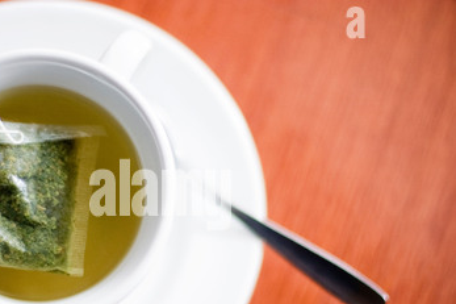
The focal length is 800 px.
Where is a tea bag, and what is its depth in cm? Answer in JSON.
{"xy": [21, 195], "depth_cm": 29.3}
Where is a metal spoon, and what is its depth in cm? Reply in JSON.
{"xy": [306, 257], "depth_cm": 30.1}
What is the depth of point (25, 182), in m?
0.29
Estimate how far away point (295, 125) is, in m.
0.34
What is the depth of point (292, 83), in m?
0.34
